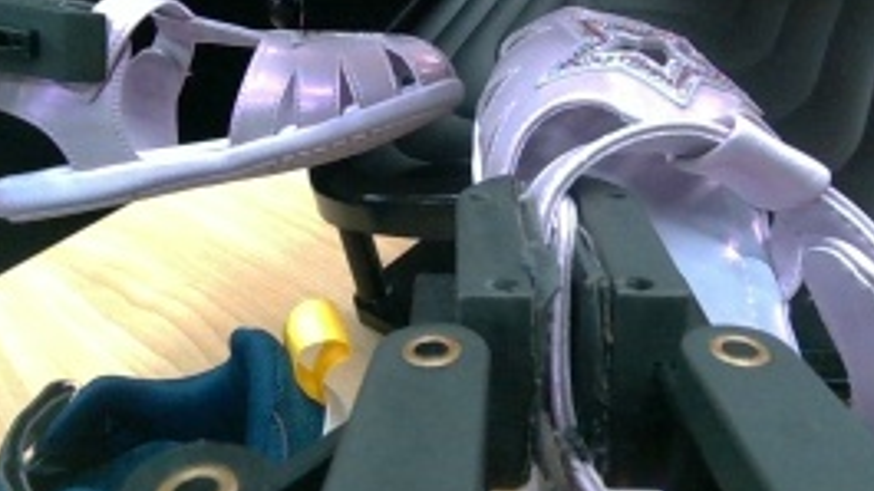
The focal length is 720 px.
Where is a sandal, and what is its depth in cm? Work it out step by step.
Location: (344, 90)
Edge pixels: (18, 118), (409, 38)
Span in the image = √((409 - 18)² + (118 - 38)²) = 399 px
Physical span ≈ 13.8 cm
Distance = focal length × physical span / span in the image = 720 × 13.8 / 399 = 24.9 cm
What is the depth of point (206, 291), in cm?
43.9
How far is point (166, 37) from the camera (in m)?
0.26
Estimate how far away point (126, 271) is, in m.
0.47
